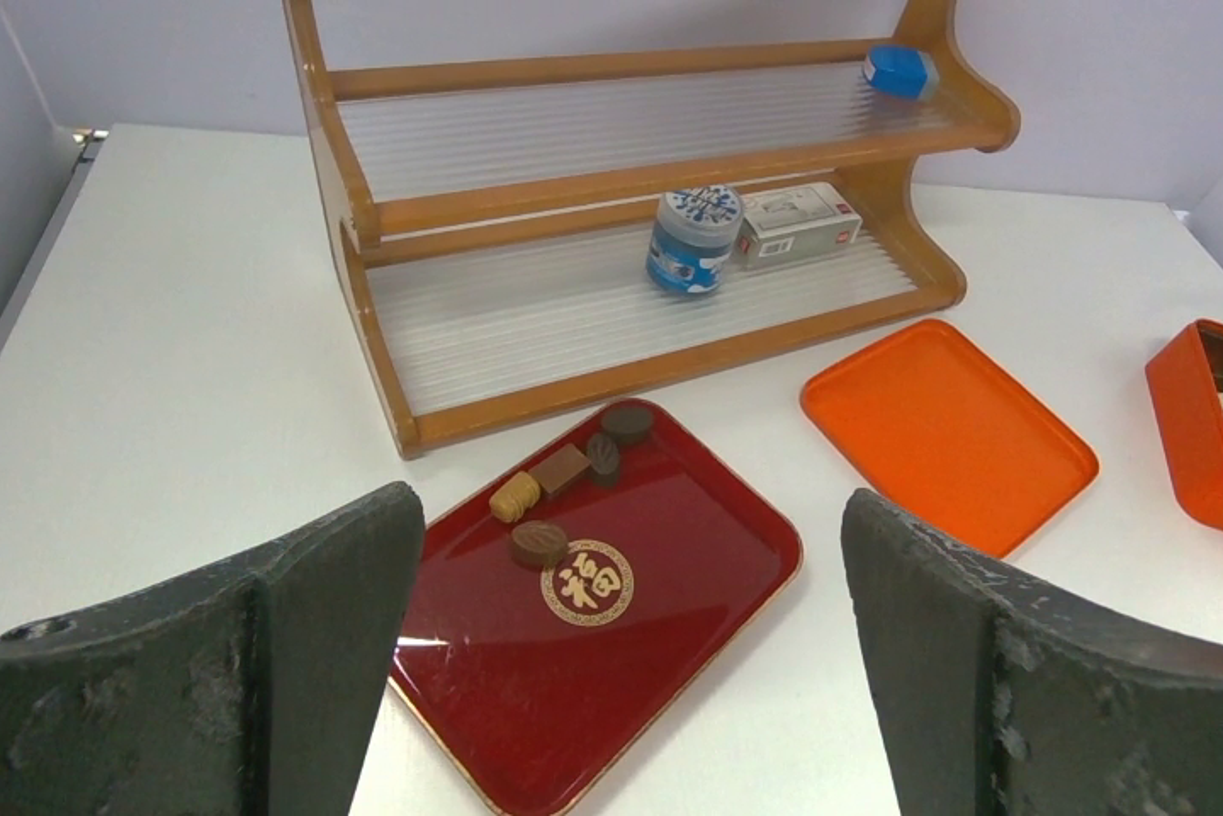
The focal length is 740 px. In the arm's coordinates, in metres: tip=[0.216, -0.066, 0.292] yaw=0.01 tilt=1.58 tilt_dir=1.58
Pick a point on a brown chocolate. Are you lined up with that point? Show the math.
Brown chocolate: at (537, 539)
Where the gripper would land if lowered vertically: (530, 800)
Error right in the picture ≈ -0.014 m
Error up in the picture ≈ 0.139 m
Picture right, in the arm's axes = (cos(yaw), sin(yaw)) = (cos(0.01), sin(0.01)) = (1.000, 0.010)
Picture up, in the arm's axes = (-sin(yaw), cos(yaw)) = (-0.010, 1.000)
Move = error right × picture right + error up × picture up = -0.014 × (1.000, 0.010) + 0.139 × (-0.010, 1.000) = (-0.015, 0.139) m
Target = tip + move = (0.216, -0.066) + (-0.015, 0.139) = (0.201, 0.073) m
Length of the move = √((-0.015)² + 0.139²) = 0.140 m
Lined up (within 0.02 m)? 0.140 ≥ 0.02, so no
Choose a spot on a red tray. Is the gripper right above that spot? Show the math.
Red tray: at (537, 684)
Where the gripper would land if lowered vertically: (530, 800)
Error right in the picture ≈ -0.003 m
Error up in the picture ≈ 0.057 m
Picture right, in the arm's axes = (cos(yaw), sin(yaw)) = (cos(0.01), sin(0.01)) = (1.000, 0.010)
Picture up, in the arm's axes = (-sin(yaw), cos(yaw)) = (-0.010, 1.000)
Move = error right × picture right + error up × picture up = -0.003 × (1.000, 0.010) + 0.057 × (-0.010, 1.000) = (-0.004, 0.057) m
Target = tip + move = (0.216, -0.066) + (-0.004, 0.057) = (0.212, -0.009) m
Length of the move = √((-0.004)² + 0.057²) = 0.057 m
Lined up (within 0.02 m)? 0.057 ≥ 0.02, so no
